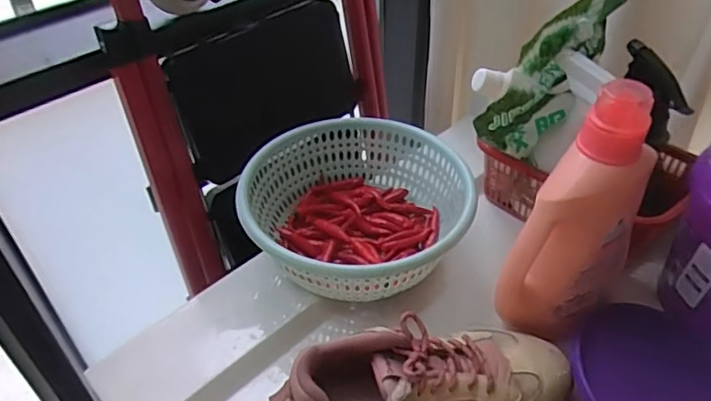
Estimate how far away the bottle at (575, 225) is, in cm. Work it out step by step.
Opposite edges: (645, 84), (531, 333)
Physical span ≈ 22.2 cm
Span in pixels = √((645 - 531)² + (333 - 84)²) = 274 px
Focal length ≈ 560 px
Distance from the camera = focal length · physical span / span in pixels = 560 · 22.2 / 274 = 45.4 cm
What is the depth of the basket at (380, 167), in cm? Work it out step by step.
Opposite edges: (235, 205), (478, 205)
Physical span ≈ 24.9 cm
Span in pixels = 478 - 235 = 243 px
Distance from the camera = focal length · physical span / span in pixels = 560 · 24.9 / 243 = 57.4 cm
